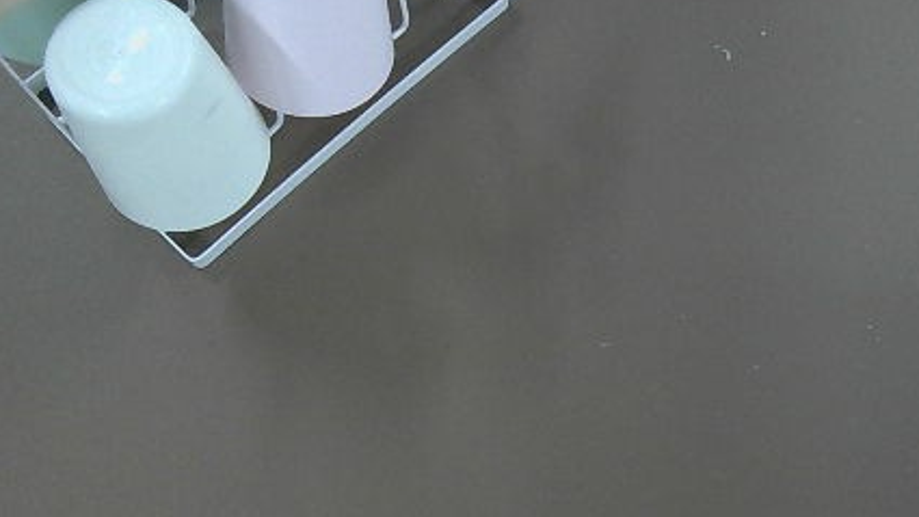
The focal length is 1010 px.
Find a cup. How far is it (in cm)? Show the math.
Location: (169, 135)
Edges: (83, 5), (225, 217)
Span in pixels = sqrt((225 - 83)^2 + (217 - 5)^2) = 255 px
True span ≈ 10.2 cm
Depth = focal length * true span / span in pixels = 1010 * 10.2 / 255 = 40.4 cm
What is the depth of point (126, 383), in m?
0.509
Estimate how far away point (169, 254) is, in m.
0.525
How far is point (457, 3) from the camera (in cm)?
57.1
